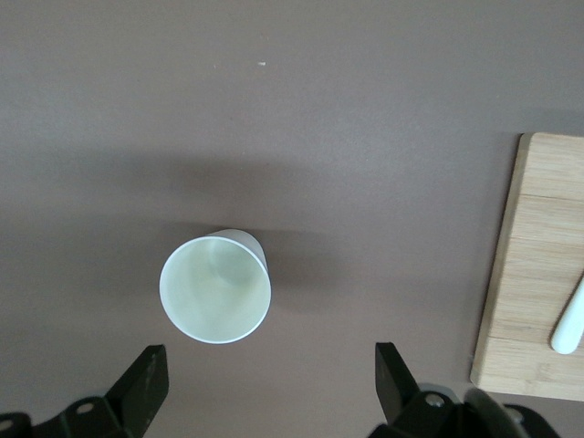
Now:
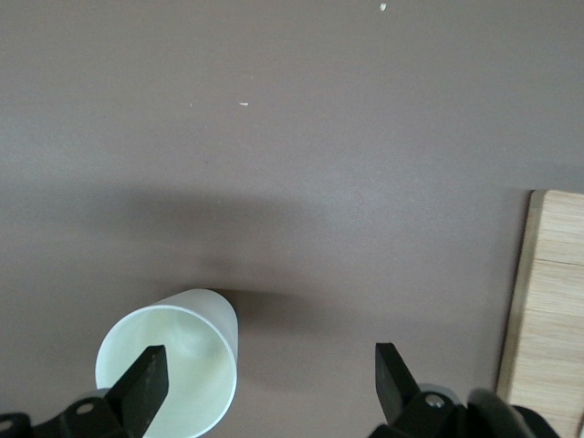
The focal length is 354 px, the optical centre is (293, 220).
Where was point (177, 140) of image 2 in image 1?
[204, 99]
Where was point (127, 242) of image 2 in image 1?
[166, 191]
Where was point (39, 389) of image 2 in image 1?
[104, 315]
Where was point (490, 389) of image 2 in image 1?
[479, 306]
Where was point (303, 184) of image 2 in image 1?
[317, 135]
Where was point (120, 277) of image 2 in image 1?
[163, 222]
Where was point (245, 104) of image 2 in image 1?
[263, 63]
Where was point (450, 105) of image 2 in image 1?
[448, 57]
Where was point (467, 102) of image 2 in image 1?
[464, 54]
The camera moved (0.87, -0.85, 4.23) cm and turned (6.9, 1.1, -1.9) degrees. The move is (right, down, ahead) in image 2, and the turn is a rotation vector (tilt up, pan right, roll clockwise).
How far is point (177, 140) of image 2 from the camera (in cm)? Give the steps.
Match in image 1: (204, 99)
Lens distortion: small
Corrected for the turn = (204, 99) rotated by (-6.9, -1.1, 1.9) degrees = (203, 142)
Parallax in x = 203 - 177 = 26 px
Pixels from centre = 203 - 293 = -90 px
Depth = (focal length · move right - pixels from centre · move ahead) / parallax = (354 · 0.87 - (-90) · 4.23) / 26 = (307.98 - (-380.7)) / 26 = 688.68 / 26 = 26.5 cm
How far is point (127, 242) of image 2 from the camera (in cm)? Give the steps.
Match in image 1: (166, 191)
Lens distortion: small
Corrected for the turn = (166, 191) rotated by (-6.9, -1.1, 1.9) degrees = (159, 229)
Parallax in x = 159 - 127 = 32 px
Pixels from centre = 159 - 293 = -134 px
Depth = (focal length · move right - pixels from centre · move ahead) / parallax = (354 · 0.87 - (-134) · 4.23) / 32 = (307.98 - (-566.82)) / 32 = 874.8 / 32 = 27.3 cm
